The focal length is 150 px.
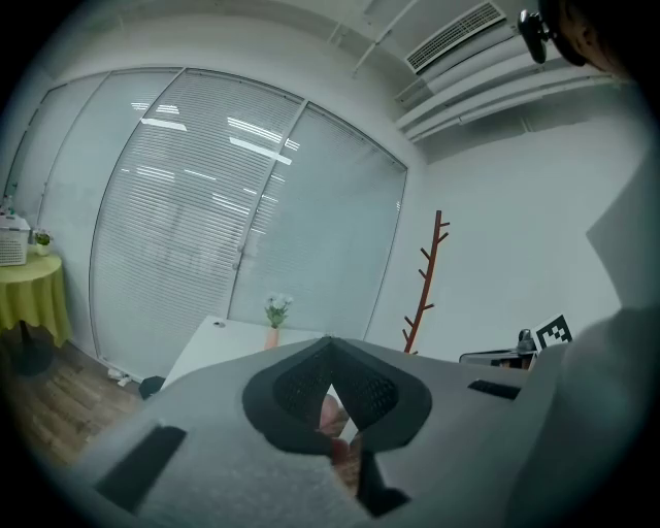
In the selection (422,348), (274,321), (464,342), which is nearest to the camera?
(274,321)

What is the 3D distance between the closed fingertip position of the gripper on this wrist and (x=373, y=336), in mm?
1334

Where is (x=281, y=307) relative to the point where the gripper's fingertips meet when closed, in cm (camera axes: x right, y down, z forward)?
(-22.8, 14.7, 55.0)

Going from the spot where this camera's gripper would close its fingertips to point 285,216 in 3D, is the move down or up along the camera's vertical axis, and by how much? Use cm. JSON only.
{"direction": "up", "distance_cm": 34.5}

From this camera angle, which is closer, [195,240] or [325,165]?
[195,240]

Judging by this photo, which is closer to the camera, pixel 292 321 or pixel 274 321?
pixel 274 321

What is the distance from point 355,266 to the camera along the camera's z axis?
1.160 m

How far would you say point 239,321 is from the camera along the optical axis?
839mm

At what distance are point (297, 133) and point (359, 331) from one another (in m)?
1.596

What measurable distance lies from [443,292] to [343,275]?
0.782 m

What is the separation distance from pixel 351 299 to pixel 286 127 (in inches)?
52.41

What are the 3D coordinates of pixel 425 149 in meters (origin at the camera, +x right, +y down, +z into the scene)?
(1.116, -1.346, 1.424)

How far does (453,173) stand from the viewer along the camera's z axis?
1.150 metres

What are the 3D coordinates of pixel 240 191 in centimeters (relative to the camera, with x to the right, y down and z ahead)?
(-52.0, -41.6, 78.2)

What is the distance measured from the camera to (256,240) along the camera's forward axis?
0.866 metres

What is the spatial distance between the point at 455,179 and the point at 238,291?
1.981m

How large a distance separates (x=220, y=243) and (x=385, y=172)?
137.5 centimetres

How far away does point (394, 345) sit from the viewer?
1185 millimetres

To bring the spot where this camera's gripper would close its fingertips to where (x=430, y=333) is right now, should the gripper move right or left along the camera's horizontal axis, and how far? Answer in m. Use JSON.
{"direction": "right", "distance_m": 0.748}

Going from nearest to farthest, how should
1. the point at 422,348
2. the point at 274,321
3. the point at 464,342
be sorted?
the point at 274,321, the point at 464,342, the point at 422,348

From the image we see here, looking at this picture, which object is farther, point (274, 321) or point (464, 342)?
point (464, 342)

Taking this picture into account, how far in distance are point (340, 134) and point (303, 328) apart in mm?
1494

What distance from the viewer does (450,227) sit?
1.105 meters

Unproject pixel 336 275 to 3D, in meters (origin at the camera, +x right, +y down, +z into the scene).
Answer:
(0.043, 0.093, 1.103)

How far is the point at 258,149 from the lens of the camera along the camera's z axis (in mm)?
788

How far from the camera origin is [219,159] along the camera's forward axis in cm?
70.0

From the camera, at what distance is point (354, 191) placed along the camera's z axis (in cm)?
110.5
